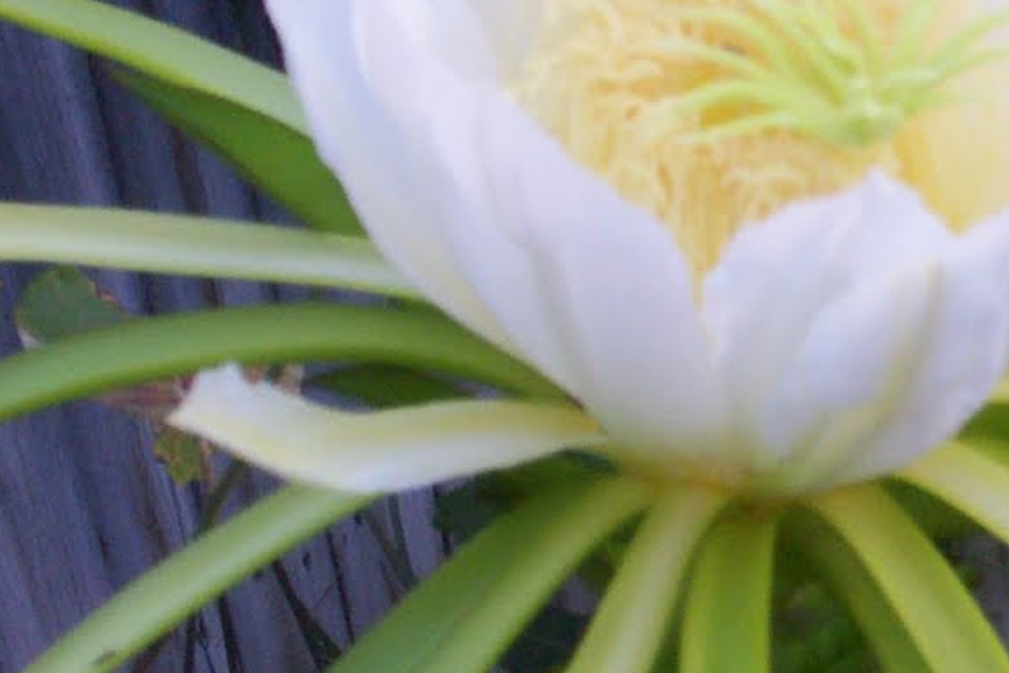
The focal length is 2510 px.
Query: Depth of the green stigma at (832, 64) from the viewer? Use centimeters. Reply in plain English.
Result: Relative to the camera, the green stigma at (832, 64) sits at a depth of 33.3 cm.
